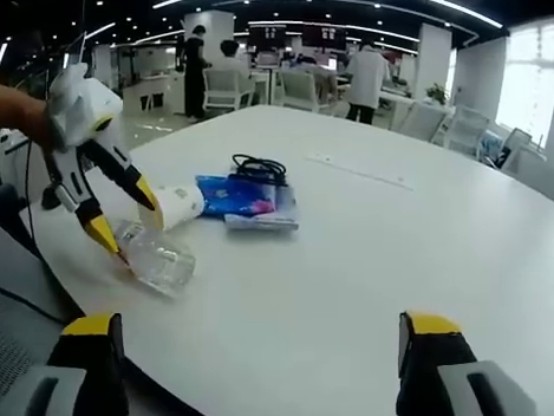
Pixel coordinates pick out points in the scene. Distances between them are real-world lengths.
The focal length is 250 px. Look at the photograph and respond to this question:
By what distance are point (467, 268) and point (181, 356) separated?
0.429m

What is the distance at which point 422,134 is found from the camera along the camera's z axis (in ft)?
4.822

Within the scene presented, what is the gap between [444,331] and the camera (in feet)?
0.246

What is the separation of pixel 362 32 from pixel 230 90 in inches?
174.60

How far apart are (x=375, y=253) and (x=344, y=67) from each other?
3.107 metres

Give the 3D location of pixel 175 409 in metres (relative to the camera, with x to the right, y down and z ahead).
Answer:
(-0.086, 0.181, 0.154)

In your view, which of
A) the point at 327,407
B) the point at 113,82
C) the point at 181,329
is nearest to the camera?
the point at 327,407

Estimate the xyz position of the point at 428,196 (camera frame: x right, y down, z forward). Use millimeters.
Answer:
(361, -27, 516)

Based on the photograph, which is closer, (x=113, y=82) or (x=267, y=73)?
(x=267, y=73)

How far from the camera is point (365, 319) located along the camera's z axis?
0.249 metres

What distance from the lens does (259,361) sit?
0.203m

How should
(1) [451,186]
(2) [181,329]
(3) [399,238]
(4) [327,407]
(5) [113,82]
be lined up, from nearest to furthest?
(4) [327,407], (2) [181,329], (3) [399,238], (1) [451,186], (5) [113,82]

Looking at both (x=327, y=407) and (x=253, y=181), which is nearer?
(x=327, y=407)

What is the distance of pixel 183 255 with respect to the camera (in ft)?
0.926

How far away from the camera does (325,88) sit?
235.4cm

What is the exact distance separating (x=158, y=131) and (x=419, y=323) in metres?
3.751

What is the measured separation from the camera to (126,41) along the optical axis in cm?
440.0

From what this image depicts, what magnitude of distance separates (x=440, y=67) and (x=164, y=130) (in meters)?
5.596

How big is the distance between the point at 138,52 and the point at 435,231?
6.625 m

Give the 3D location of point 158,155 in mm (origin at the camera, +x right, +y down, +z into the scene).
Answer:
(-309, -140, 594)

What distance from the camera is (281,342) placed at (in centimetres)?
22.4

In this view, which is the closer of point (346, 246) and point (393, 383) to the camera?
point (393, 383)

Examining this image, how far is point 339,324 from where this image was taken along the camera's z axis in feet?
0.802
